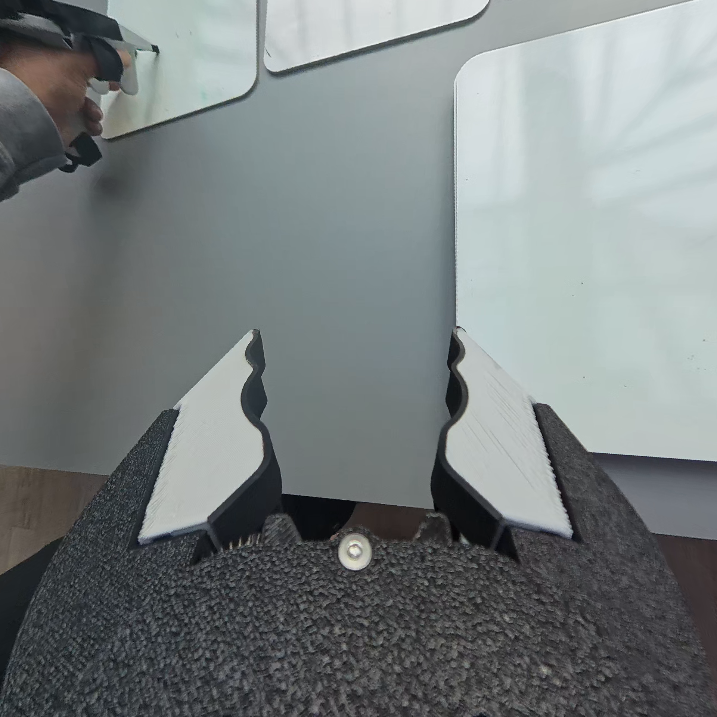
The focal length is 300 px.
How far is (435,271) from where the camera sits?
25.7cm

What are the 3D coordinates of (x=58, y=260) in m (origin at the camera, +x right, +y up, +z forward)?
(-0.382, 0.125, 0.383)

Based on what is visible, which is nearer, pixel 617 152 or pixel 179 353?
pixel 617 152

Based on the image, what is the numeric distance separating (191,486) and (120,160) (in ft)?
1.60

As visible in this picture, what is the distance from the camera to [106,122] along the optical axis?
1.266ft

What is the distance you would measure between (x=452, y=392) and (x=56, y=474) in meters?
1.88

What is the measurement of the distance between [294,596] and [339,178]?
0.32m

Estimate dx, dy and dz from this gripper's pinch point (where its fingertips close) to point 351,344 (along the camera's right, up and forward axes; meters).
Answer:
(-0.006, -0.002, 0.117)

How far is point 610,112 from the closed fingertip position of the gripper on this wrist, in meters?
0.26

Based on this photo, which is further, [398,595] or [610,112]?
[610,112]

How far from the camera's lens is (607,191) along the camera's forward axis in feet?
0.71

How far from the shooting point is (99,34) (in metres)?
0.30

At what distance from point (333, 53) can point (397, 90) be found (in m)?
0.09

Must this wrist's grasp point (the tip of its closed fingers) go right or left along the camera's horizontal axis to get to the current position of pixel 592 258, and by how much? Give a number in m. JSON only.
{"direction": "right", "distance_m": 0.167}

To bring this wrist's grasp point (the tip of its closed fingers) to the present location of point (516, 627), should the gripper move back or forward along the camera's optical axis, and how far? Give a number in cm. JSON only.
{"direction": "back", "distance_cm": 10.9}

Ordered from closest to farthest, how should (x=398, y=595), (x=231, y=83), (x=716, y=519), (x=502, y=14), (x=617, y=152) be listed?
(x=398, y=595) < (x=716, y=519) < (x=617, y=152) < (x=502, y=14) < (x=231, y=83)

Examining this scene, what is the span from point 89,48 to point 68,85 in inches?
2.03

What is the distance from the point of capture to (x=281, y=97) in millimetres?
319

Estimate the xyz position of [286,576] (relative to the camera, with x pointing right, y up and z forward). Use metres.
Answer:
(-0.012, -0.035, 0.049)

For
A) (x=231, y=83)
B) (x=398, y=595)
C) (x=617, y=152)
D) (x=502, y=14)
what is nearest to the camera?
(x=398, y=595)

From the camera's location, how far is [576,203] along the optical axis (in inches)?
8.72

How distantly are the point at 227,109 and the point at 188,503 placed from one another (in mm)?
428

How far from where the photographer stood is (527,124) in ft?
0.78

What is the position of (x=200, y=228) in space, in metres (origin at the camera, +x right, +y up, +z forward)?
(-0.173, 0.142, 0.329)

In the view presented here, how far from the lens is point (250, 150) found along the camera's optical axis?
1.057 feet

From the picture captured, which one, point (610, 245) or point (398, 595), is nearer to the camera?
point (398, 595)

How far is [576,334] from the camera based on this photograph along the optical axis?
0.21 meters
